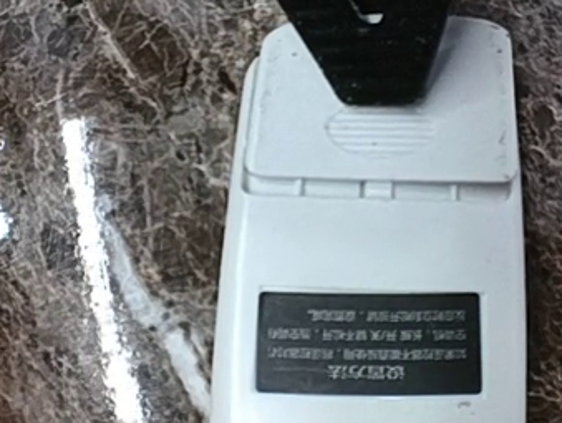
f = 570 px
**Question:** Can you tell how far the surface at (121, 37) is from the camera?
**Answer:** ~0.135 m

**Question:** Let me know the depth of the surface at (402, 118).
**Answer:** ~0.097 m

**Question:** Guess how far the surface at (256, 17) is from the lens.
**Answer:** ~0.134 m

**Question:** Now find how far the surface at (121, 37) is from the surface at (402, 118).
**Answer:** ~0.077 m

